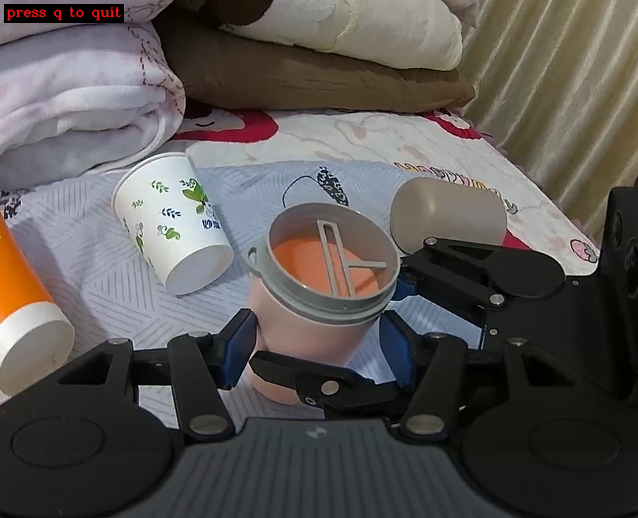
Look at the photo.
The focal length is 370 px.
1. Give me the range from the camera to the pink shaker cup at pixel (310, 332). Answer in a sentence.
Measured from the camera, the pink shaker cup at pixel (310, 332) is 0.143 m away.
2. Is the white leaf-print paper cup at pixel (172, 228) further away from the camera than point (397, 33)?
No.
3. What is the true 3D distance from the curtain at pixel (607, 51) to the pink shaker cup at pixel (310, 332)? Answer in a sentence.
The real-world distance between the curtain at pixel (607, 51) and the pink shaker cup at pixel (310, 332) is approximately 1.074 m.
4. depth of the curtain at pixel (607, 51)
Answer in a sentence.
Measured from the camera, the curtain at pixel (607, 51) is 0.629 m away.
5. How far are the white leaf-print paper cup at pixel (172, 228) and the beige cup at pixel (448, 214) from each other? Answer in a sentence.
The direct distance between the white leaf-print paper cup at pixel (172, 228) and the beige cup at pixel (448, 214) works out to 0.231 m.
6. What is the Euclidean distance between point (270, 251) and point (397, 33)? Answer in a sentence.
Measured in 3D, the distance from point (270, 251) to point (397, 33) is 0.526 m.
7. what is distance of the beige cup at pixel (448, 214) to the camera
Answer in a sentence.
The depth of the beige cup at pixel (448, 214) is 0.314 m.
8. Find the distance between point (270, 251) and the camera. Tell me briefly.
The scene depth at point (270, 251) is 0.141 m.
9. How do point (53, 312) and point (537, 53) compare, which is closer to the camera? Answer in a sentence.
Of point (53, 312) and point (537, 53), the camera is closer to point (53, 312).
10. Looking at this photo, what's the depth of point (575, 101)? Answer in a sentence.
The estimated depth of point (575, 101) from the camera is 0.762 m.
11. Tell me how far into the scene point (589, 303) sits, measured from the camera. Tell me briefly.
The picture puts point (589, 303) at a depth of 0.135 m.
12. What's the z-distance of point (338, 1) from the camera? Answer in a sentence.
Seen from the camera, point (338, 1) lies at a depth of 0.407 m.
